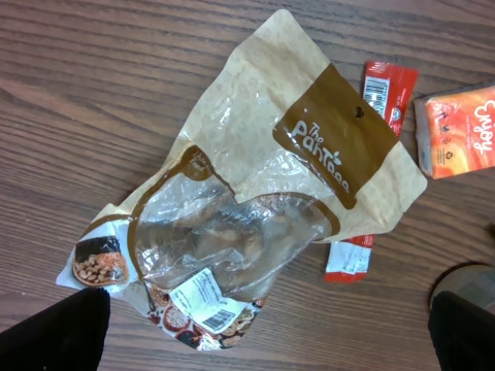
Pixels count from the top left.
<question>In the wrist view, how should the gripper be shifted to sit in line with the brown label near 332,130? Tell me briefly.</question>
<answer>3.6 centimeters right and 1.8 centimeters up, roughly.</answer>
<question>you need to point at the orange box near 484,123 - up or down in your camera picture? Answer in a sentence.</question>
<answer>I'd say up.</answer>
<question>In the direction the fingers point, how far is the cream snack bag near 289,173 ahead of the jaws? Tell me briefly.</question>
<answer>11.1 centimeters from the fingertips.</answer>
<question>Tell me whether the orange box is left or right of the end effector. Tell me briefly.</question>
<answer>Right, judging by the image.</answer>
<question>By how much should the gripper move forward to bring its tips level with the brown label near 332,130? Tell me briefly.</question>
<answer>12.2 centimeters more.</answer>
